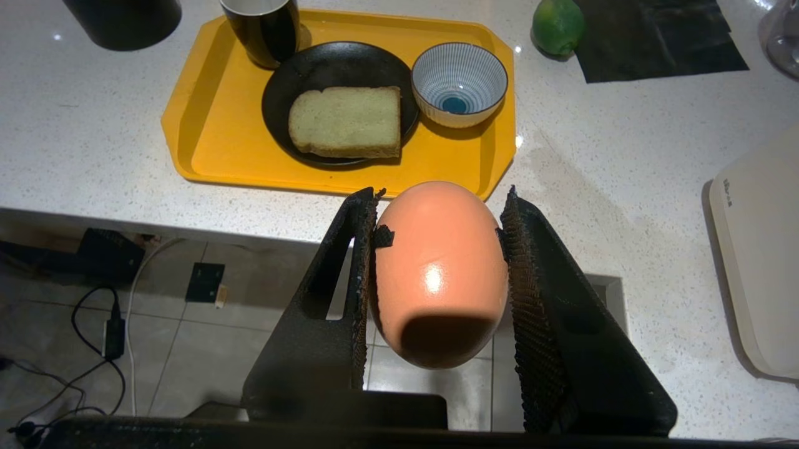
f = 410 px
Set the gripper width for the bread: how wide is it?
13.5 cm
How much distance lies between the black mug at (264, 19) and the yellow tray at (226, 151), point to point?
16.4 cm
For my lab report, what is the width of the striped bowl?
11.3 cm
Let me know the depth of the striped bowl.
51.0 cm
